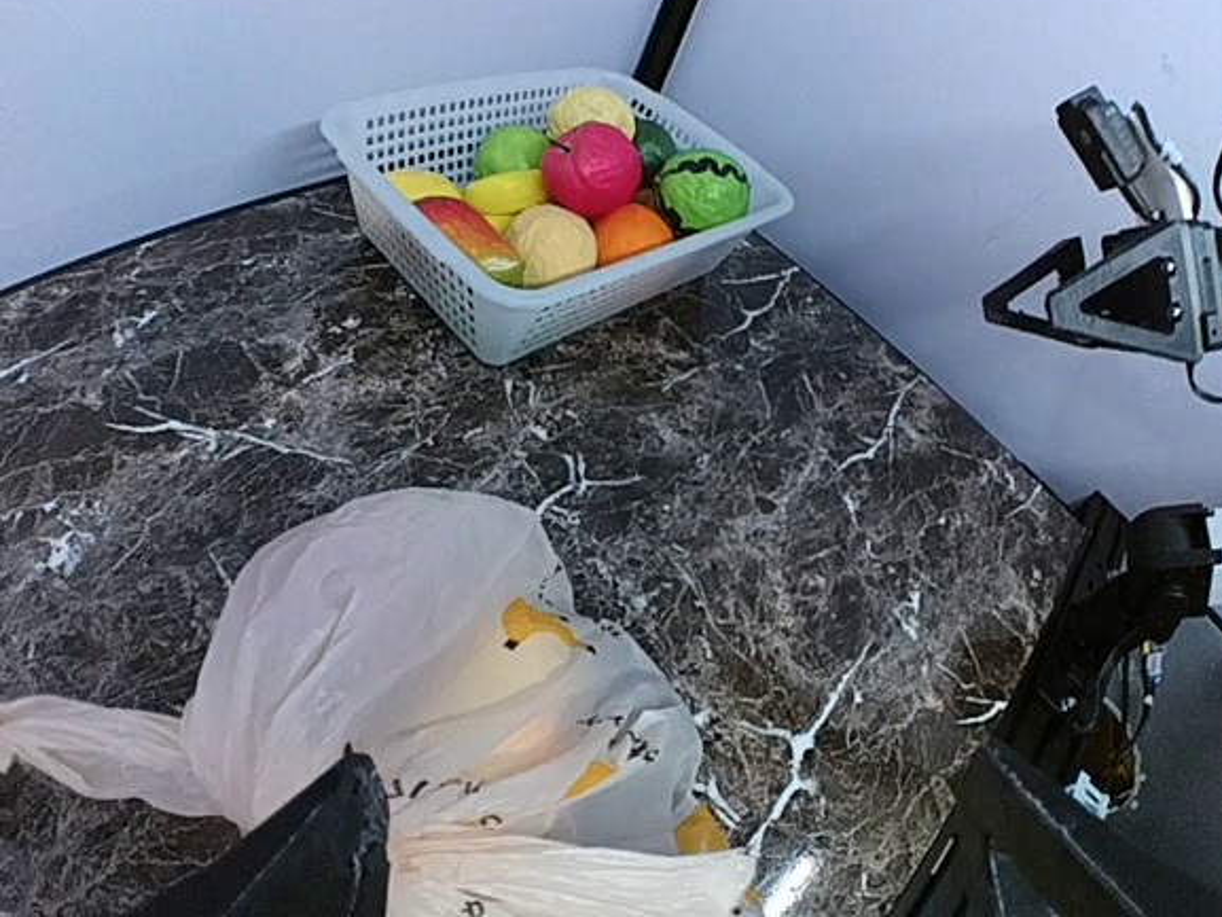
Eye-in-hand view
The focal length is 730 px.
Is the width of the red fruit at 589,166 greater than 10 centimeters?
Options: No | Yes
No
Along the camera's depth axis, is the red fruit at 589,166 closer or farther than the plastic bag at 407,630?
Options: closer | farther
farther
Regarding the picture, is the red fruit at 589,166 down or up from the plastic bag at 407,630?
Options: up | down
up
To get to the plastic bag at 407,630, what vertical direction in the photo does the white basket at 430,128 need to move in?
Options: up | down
down
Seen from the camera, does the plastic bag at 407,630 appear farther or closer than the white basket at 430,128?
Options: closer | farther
closer
